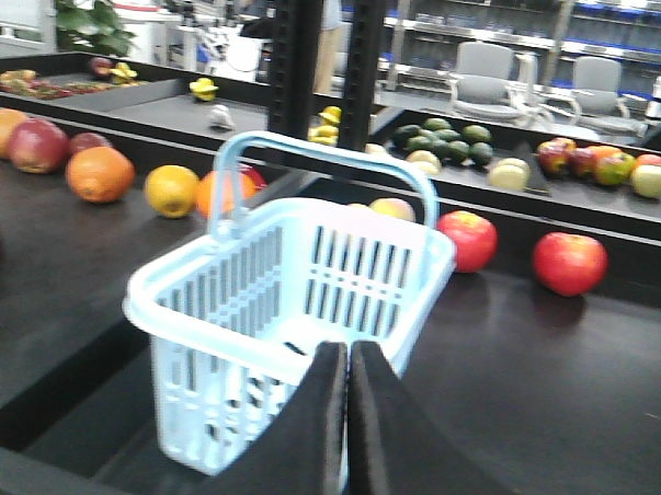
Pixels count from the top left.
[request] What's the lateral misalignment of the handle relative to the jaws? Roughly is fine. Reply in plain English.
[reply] 9 centimetres to the left to line up with the handle.
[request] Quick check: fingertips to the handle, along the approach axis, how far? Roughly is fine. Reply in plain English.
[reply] It's 33 centimetres.
